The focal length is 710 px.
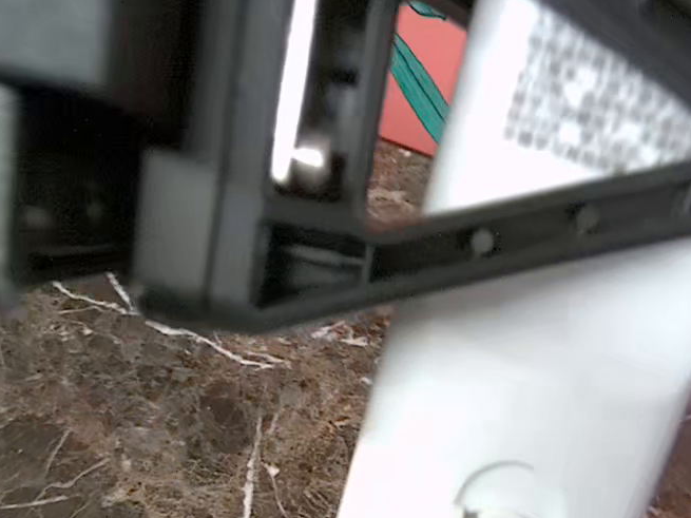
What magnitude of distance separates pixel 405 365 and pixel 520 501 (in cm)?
2.7

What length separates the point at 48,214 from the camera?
0.234 feet

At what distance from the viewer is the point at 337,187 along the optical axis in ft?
0.295

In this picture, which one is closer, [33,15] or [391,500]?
[33,15]

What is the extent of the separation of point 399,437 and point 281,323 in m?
0.034

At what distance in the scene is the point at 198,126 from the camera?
3.24 inches

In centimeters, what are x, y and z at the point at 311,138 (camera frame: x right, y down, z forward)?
(-0.4, -1.2, 8.7)

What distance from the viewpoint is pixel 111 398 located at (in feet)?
1.660

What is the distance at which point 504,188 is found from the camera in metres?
0.104

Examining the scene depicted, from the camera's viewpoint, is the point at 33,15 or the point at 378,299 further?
the point at 378,299

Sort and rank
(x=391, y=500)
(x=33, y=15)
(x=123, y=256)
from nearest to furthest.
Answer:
(x=33, y=15) < (x=123, y=256) < (x=391, y=500)

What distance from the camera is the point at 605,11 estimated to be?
9.5 cm

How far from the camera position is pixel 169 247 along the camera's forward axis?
0.082 meters

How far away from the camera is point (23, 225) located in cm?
6.7

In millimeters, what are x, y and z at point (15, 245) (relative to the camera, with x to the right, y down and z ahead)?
(-30, -1, 66)

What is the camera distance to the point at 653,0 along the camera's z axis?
0.095 m

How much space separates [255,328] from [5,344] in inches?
21.92

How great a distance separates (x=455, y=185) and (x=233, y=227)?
3.7 cm

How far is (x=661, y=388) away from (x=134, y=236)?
0.253 feet

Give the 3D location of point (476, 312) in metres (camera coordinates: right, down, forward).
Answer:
(0.020, 0.008, 0.105)

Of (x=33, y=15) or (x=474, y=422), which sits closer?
(x=33, y=15)

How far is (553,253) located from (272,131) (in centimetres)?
4.0

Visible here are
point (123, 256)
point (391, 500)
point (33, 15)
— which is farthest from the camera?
point (391, 500)
